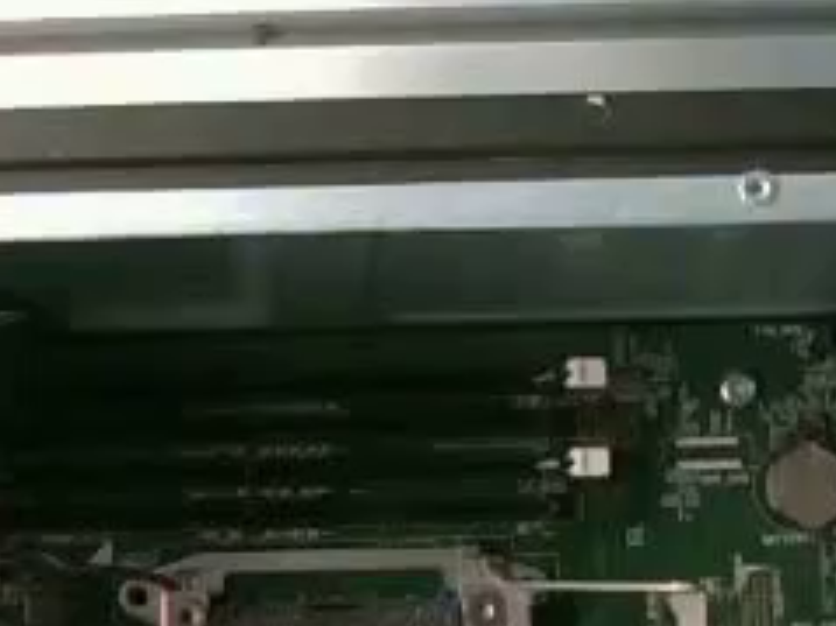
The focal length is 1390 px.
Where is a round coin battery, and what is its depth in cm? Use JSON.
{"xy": [802, 484], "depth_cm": 32.9}
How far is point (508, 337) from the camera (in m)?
0.336
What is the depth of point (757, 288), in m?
0.302
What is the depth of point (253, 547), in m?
0.335
